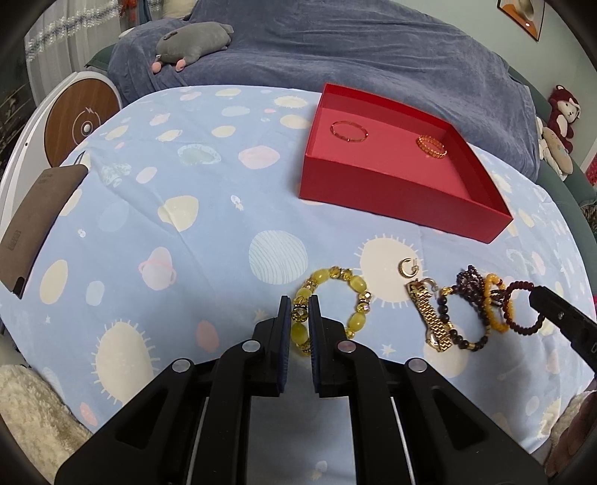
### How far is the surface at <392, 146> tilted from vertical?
About 89°

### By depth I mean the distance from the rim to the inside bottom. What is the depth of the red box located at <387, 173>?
About 5 cm

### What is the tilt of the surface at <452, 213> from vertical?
About 2°

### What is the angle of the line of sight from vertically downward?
About 35°

